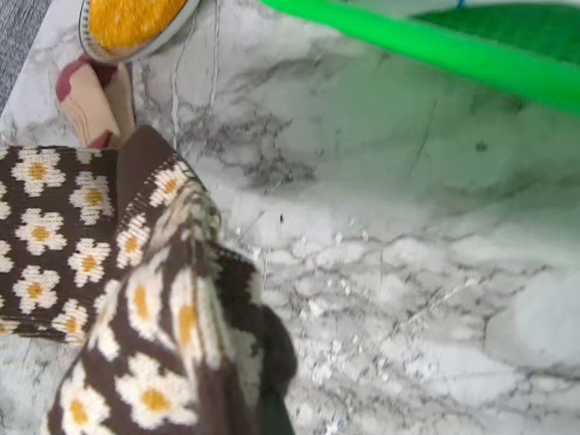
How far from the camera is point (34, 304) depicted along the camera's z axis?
0.620 ft

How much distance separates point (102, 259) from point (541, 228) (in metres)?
0.234

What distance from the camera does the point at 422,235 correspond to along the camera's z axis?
297 millimetres

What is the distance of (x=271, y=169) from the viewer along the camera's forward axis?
1.205 ft

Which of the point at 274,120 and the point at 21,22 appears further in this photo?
the point at 21,22

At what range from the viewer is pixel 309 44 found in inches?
15.09

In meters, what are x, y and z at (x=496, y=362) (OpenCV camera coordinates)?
(0.109, 0.070, 0.263)

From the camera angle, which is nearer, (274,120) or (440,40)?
(440,40)

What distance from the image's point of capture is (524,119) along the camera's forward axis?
0.935ft

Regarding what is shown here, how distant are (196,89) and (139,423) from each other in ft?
1.221

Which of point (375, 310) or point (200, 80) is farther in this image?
point (200, 80)

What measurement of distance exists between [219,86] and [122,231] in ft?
0.926

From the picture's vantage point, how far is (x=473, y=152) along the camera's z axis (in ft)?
0.967

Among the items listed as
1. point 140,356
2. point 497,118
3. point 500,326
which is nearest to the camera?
point 140,356

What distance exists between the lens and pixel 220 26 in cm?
44.5

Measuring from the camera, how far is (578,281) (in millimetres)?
254

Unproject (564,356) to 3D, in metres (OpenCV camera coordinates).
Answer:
(0.137, 0.063, 0.250)

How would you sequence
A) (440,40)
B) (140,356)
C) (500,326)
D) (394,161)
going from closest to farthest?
(140,356)
(440,40)
(500,326)
(394,161)

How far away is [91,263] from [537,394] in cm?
22.7

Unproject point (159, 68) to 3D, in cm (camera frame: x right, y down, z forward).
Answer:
(-14.8, -15.7, 47.4)

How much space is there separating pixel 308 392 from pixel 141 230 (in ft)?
0.625

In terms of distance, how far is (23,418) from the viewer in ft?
1.404

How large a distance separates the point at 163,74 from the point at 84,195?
1.059 feet
